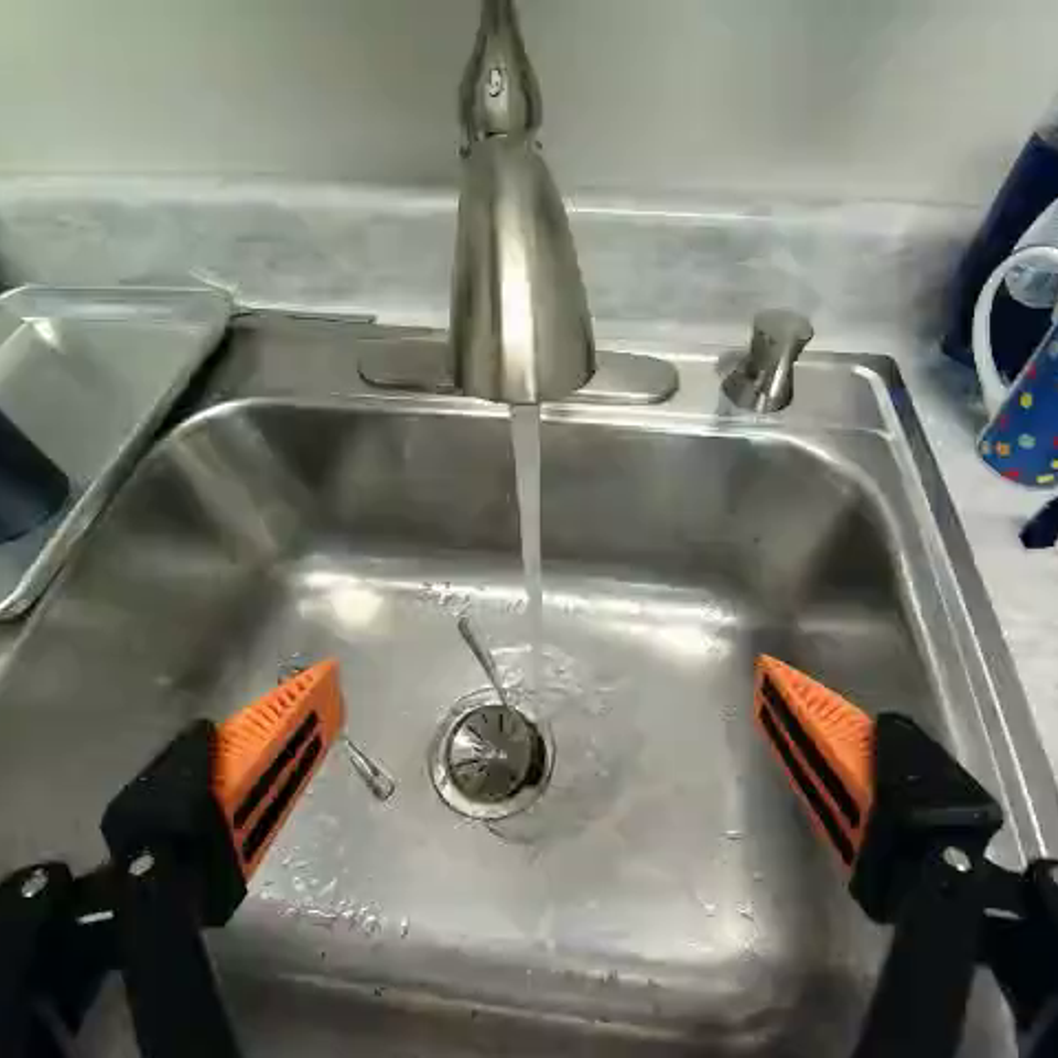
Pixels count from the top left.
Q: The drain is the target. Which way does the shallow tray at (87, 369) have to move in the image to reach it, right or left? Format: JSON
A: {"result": "right"}
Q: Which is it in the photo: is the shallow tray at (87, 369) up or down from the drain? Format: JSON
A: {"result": "up"}
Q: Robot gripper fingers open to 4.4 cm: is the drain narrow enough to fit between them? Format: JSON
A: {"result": false}
